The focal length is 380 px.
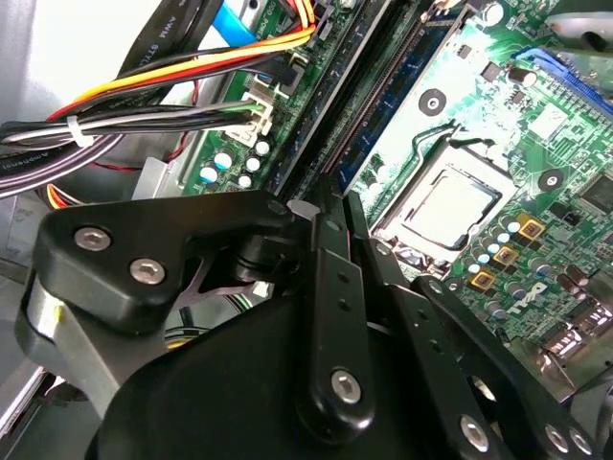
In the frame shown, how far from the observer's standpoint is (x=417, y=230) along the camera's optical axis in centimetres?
19.1

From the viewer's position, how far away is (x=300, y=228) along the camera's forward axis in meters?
0.117

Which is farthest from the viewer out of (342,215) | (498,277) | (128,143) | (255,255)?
(498,277)

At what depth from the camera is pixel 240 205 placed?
10.6 cm

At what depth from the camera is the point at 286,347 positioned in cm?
7.5

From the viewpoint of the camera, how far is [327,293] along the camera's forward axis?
0.085 metres

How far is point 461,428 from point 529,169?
0.508ft

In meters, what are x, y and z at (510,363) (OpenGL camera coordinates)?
(0.052, -0.034, -0.095)

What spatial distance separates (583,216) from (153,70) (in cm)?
21.1

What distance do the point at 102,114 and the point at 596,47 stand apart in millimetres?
160

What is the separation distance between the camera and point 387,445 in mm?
65

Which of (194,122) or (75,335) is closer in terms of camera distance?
(75,335)

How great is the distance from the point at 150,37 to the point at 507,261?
190 mm

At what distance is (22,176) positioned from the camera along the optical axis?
0.383ft

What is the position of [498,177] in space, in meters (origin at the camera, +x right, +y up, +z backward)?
(0.092, 0.024, -0.179)

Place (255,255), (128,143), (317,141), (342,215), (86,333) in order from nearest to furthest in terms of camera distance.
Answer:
(86,333), (255,255), (342,215), (317,141), (128,143)

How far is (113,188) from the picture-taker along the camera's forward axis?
0.197 metres

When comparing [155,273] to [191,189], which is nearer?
[155,273]

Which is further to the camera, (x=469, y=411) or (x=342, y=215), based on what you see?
(x=342, y=215)

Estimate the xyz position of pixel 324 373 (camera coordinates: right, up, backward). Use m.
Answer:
(0.003, -0.025, -0.064)

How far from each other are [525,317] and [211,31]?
9.09 inches

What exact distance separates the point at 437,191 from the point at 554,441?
122mm

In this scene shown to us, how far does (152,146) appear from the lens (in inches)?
7.35
